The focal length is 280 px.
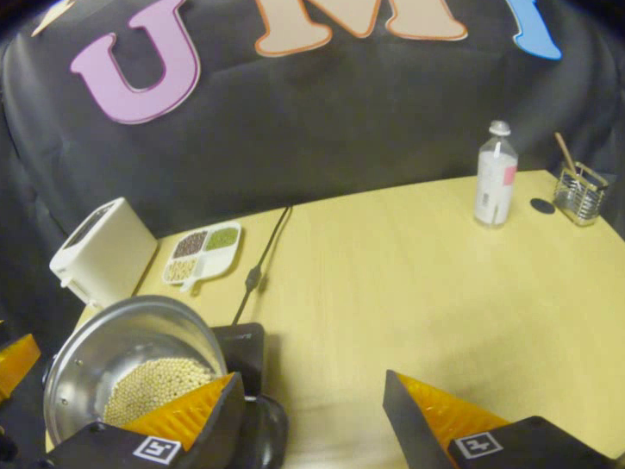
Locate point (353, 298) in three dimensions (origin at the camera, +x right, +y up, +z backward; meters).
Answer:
(0.055, -0.095, -0.351)

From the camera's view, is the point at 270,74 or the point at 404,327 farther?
the point at 270,74

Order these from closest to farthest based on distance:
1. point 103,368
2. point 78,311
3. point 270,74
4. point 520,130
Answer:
point 103,368 < point 270,74 < point 520,130 < point 78,311

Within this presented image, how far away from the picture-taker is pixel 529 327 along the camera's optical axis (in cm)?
23.9

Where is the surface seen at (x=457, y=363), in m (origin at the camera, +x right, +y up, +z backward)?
(0.159, -0.154, -0.239)

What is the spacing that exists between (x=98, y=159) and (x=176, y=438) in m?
0.607

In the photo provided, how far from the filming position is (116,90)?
13.49 inches

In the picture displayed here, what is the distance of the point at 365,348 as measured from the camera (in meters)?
0.287

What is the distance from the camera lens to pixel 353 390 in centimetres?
24.7

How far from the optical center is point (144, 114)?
1.281ft

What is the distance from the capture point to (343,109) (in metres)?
0.427

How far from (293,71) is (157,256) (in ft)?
1.631

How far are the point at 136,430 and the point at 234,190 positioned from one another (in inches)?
20.22

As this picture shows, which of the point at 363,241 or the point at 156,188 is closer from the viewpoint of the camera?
the point at 363,241

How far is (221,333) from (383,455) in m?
0.235

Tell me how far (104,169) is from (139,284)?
0.954 feet

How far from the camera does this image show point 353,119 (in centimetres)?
43.9

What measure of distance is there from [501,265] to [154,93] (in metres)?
0.636

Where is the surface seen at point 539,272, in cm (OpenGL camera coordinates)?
(32.4, -5.0, -29.2)

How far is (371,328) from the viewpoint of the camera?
1.008 ft

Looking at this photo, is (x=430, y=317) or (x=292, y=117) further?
(x=292, y=117)

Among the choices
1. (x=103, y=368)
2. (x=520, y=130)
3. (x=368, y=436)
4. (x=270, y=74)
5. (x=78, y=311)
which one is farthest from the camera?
(x=78, y=311)

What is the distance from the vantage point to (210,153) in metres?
0.472
